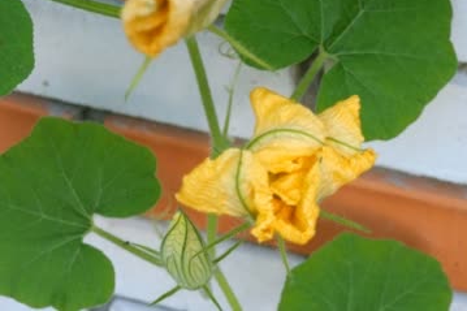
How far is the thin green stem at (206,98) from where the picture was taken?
66.7 cm.
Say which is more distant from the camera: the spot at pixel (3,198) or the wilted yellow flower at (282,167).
The spot at pixel (3,198).
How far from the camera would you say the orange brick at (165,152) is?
86.6 cm.
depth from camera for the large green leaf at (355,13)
73.3 cm.
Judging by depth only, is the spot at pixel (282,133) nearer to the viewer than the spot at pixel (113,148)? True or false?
True.
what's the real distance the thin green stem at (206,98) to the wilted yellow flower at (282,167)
5.8 cm.
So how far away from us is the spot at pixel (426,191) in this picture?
82.9 cm.
